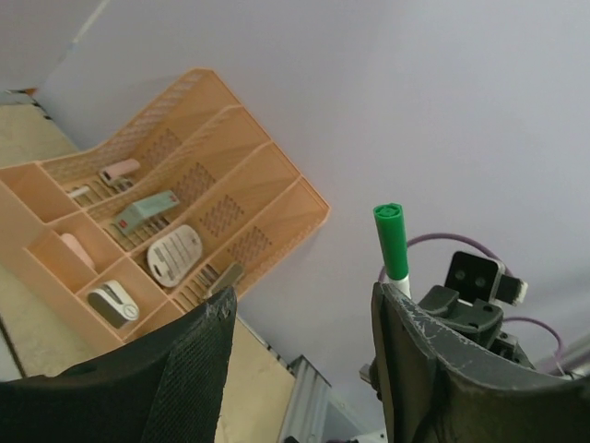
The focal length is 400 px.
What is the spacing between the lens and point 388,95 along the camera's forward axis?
652 mm

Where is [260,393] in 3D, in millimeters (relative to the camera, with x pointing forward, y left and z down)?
(701, 60, 303)

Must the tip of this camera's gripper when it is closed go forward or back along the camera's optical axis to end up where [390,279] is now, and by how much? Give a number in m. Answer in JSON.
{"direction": "forward", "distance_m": 0.038}

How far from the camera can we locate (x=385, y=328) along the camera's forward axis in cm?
12.9

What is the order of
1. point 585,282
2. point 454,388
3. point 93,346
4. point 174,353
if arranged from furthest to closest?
point 585,282 > point 93,346 > point 174,353 > point 454,388

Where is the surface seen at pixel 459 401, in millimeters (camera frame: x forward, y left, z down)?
(58, -25, 28)

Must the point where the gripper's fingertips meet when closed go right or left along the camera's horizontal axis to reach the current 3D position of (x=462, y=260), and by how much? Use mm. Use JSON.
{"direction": "right", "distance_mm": 141}

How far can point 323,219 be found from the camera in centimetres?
72.1

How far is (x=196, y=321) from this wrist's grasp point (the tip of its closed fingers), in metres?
0.053

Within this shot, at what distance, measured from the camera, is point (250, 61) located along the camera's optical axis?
2.272 ft

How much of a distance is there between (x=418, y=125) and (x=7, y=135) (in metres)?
0.649

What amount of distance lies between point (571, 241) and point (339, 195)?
1.368ft

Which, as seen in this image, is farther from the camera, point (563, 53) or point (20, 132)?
point (20, 132)

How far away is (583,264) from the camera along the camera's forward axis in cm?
65.5

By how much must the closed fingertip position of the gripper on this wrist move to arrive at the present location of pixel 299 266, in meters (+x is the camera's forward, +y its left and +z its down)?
(0.645, -0.004, 0.063)

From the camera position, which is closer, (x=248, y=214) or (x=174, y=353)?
(x=174, y=353)

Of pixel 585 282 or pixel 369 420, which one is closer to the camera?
pixel 585 282

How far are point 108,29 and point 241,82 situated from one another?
0.258 m

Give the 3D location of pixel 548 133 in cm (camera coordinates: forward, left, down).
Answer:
(60.6, -41.1, -14.3)

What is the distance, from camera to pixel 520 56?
58.3cm

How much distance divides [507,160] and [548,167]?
0.067 metres

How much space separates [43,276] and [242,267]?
0.349 m

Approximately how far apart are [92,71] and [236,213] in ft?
1.218

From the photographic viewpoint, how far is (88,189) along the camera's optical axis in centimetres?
68.5

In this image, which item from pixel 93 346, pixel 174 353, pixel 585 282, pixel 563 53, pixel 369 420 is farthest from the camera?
pixel 369 420

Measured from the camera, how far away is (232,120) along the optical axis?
71.6 cm

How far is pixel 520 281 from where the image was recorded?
12.66 inches
